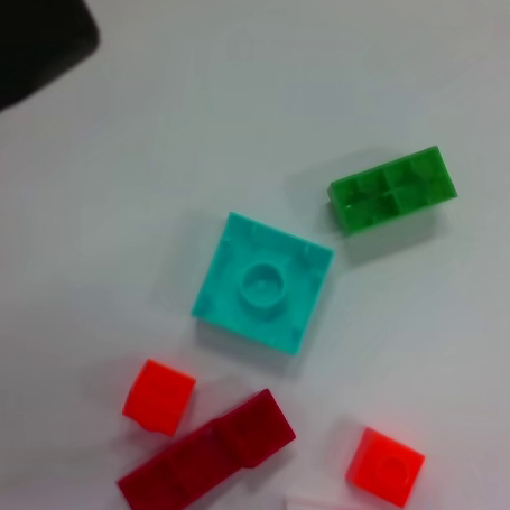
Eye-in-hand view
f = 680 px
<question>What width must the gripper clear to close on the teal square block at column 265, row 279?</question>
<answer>About 3.2 centimeters</answer>
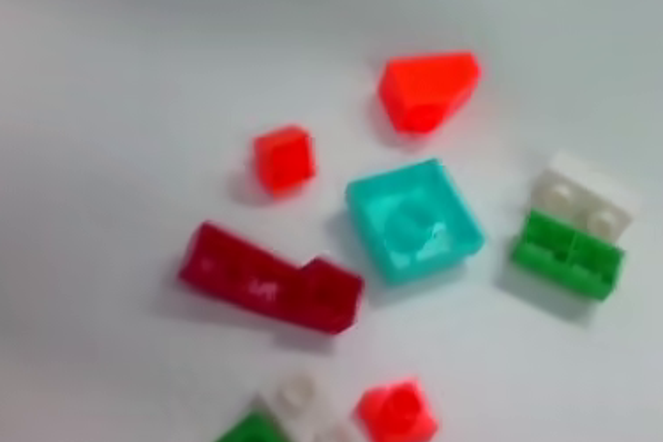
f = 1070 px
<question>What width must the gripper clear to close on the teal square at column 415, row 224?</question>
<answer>About 3.3 centimeters</answer>
